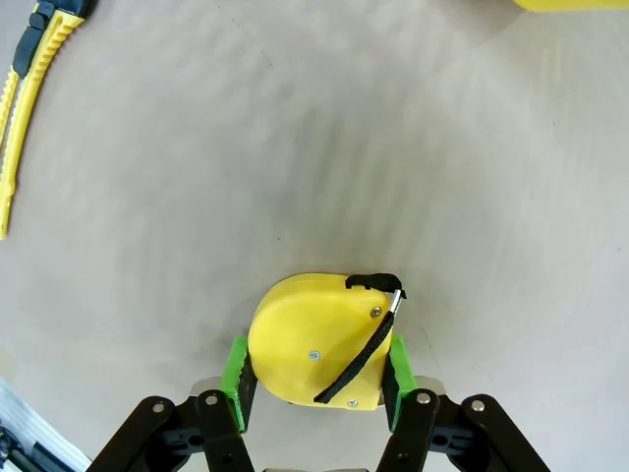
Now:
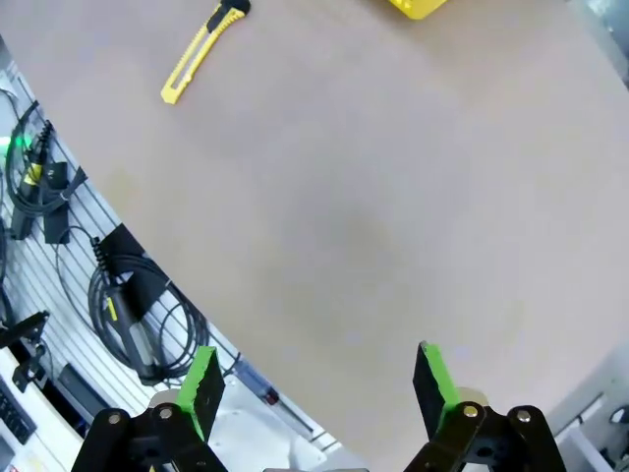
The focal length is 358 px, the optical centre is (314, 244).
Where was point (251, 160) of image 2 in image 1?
[156, 352]
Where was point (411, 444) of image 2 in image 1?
out of view
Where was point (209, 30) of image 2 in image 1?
[21, 76]
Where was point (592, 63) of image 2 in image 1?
out of view
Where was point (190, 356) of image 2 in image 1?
hidden
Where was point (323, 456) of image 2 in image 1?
out of view
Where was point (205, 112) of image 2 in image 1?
[54, 254]
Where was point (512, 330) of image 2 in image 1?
out of view
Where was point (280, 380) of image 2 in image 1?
out of view
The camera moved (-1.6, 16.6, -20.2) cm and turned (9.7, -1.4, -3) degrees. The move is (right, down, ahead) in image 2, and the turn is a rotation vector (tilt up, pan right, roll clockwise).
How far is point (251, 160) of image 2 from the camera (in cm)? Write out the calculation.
Match in image 1: (156, 352)
Lens distortion: too large to triangulate
Depth ≈ 36.0 cm
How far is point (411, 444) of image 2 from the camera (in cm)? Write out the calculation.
Match in image 1: out of view, so can't triangulate
Depth ≈ 40.4 cm
